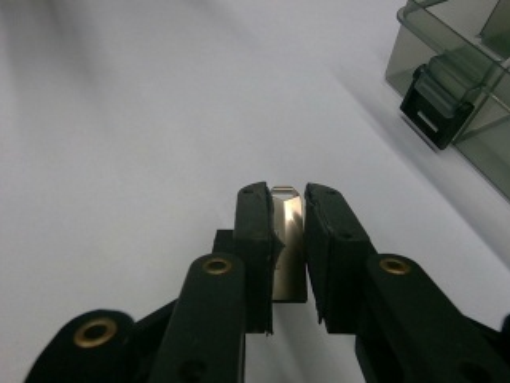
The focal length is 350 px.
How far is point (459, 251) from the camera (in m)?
0.125
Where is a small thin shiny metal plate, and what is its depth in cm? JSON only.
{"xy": [289, 288], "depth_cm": 8.8}
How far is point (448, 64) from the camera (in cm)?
12.8
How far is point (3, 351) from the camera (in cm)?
11.0
